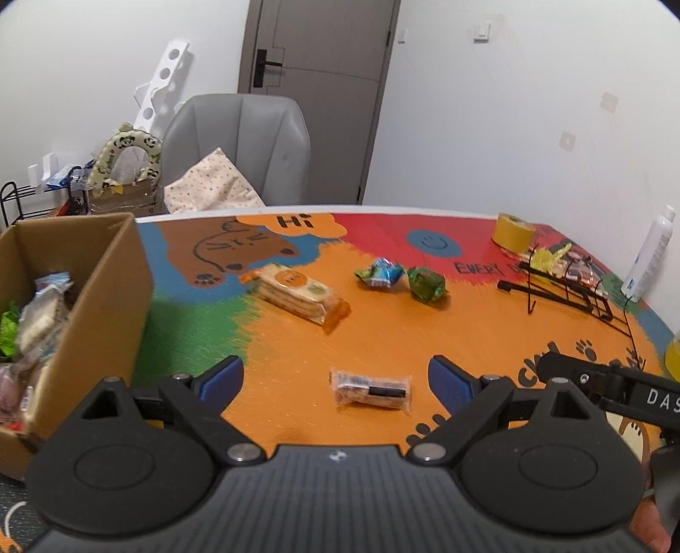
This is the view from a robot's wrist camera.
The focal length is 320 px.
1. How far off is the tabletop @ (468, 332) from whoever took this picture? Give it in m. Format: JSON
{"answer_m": 0.320}
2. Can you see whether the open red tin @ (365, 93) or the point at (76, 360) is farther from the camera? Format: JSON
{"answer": null}
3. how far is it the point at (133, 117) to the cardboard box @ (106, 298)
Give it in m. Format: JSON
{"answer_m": 1.794}
